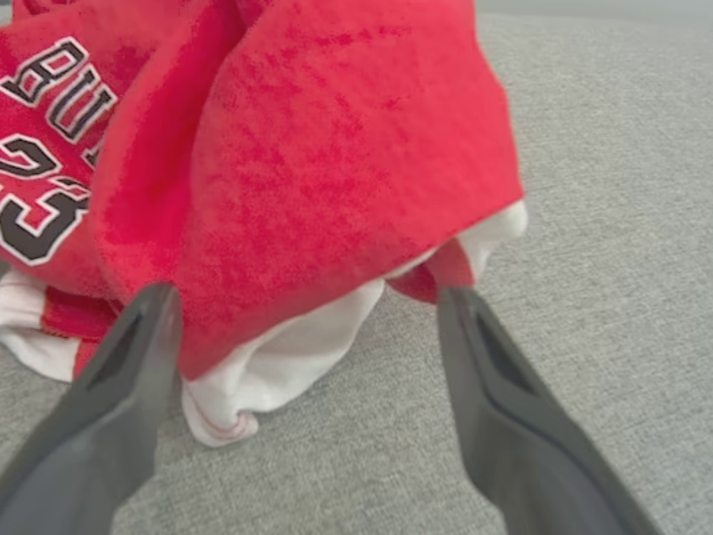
the point at (656, 241) further than 56cm from cam
No
Need depth of the point at (245, 104) from the camera. Use cm. Round it. Tell me briefly.
12cm, roughly.
Give me the depth of the point at (479, 381). Use cm. Round it. Tell me briefly.
Depth: 9cm.
I want the one farther from the camera, the point at (99, 233) or the point at (536, 160). Tell me briefly.
I'd go with the point at (536, 160).
Out of the point at (72, 16) and the point at (607, 494), which one is the farther away? Tell me briefly.
The point at (72, 16).
